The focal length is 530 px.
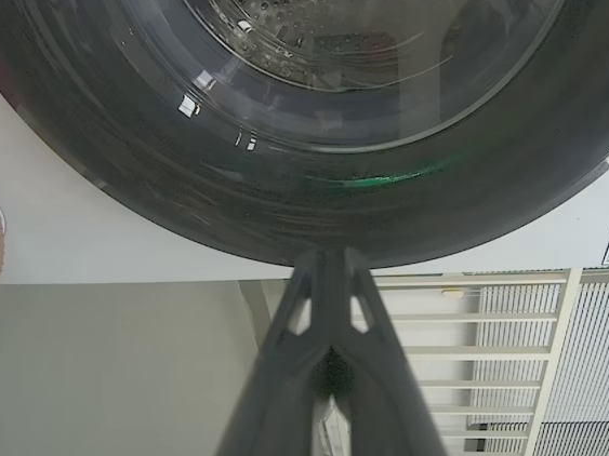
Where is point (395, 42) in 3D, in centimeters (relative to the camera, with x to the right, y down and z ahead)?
(6.7, -13.5, 37.2)

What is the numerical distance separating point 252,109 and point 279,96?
0.081ft

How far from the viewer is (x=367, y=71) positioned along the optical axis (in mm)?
390

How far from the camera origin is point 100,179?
400mm

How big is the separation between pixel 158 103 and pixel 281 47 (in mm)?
102

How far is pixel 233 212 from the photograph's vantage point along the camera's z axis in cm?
41.9

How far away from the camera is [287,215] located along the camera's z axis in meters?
0.420

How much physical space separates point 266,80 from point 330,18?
0.070 meters

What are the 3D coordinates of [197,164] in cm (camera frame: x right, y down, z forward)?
(-8.1, -4.8, 40.6)

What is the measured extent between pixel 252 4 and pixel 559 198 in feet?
0.872

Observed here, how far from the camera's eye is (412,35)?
366 millimetres

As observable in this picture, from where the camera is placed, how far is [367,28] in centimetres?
37.4

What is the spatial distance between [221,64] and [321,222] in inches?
5.79

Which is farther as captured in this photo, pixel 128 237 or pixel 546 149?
pixel 128 237

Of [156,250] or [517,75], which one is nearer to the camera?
[517,75]

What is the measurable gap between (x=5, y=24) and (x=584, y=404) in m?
2.246

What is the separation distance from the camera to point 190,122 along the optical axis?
404 millimetres

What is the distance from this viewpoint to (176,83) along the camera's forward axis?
40.5cm

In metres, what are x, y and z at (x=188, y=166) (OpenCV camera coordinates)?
(-0.087, -0.046, 0.405)

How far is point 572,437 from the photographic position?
2143 millimetres
